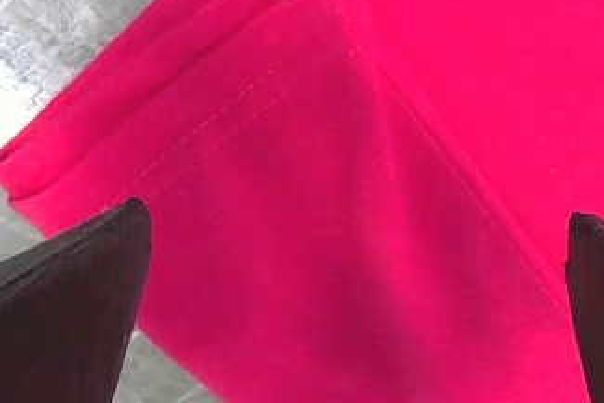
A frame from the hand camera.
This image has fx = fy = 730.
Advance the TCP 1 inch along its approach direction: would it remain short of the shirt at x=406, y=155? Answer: Yes.
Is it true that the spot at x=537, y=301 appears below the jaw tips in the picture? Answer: Yes.
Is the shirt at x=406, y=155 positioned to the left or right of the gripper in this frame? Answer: Right.
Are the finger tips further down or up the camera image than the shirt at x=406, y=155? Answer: Down.
